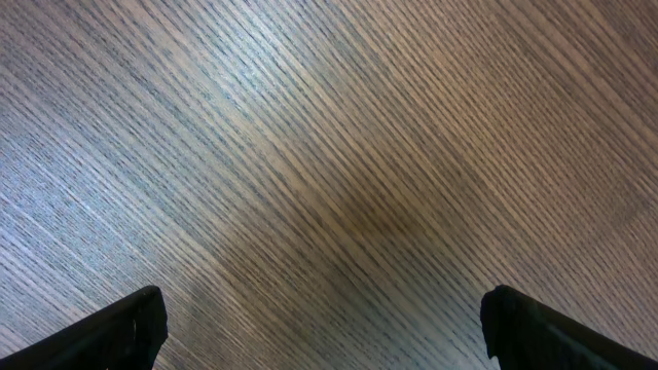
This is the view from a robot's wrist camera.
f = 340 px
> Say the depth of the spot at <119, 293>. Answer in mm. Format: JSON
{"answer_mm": 121}
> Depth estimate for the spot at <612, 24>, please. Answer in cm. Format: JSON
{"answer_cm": 11.9}
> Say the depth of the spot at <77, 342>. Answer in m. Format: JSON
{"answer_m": 0.063}
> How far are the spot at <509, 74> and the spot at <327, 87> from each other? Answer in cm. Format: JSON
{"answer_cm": 6.6}
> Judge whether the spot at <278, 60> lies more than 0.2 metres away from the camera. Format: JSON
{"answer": false}
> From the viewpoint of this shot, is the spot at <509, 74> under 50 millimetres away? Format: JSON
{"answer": false}
